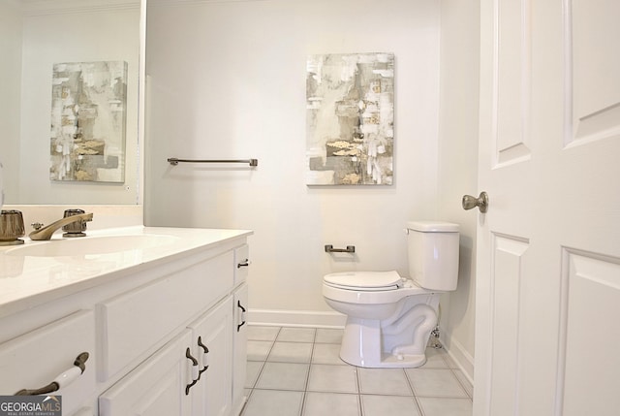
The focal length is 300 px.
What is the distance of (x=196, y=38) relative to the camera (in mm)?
2219

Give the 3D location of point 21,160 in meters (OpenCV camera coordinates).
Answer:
(-0.94, -0.15, 0.99)

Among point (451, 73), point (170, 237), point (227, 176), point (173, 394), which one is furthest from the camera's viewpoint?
point (227, 176)

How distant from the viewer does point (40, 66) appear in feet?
3.35

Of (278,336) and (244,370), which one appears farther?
(278,336)

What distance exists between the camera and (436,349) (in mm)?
1896

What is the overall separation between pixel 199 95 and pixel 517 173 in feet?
7.05

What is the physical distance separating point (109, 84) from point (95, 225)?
2.01ft

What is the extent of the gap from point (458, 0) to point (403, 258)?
1.62m

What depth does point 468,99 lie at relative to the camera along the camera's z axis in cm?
164

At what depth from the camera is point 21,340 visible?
36 centimetres

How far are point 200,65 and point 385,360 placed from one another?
7.60 ft

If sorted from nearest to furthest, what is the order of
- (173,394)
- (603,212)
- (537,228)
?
1. (603,212)
2. (537,228)
3. (173,394)

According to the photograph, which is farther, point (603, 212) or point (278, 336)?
point (278, 336)

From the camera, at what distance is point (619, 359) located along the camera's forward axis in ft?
1.30

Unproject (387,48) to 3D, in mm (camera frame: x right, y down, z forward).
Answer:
(542, -1105, 2111)

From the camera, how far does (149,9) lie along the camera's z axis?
224 cm

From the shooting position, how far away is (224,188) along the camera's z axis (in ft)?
7.30

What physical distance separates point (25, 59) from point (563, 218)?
1.51 meters

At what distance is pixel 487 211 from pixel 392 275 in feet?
3.50

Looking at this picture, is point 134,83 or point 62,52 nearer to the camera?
point 62,52

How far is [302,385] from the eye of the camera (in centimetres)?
149

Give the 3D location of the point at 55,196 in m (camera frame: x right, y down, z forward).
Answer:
(-0.92, -0.04, 1.10)
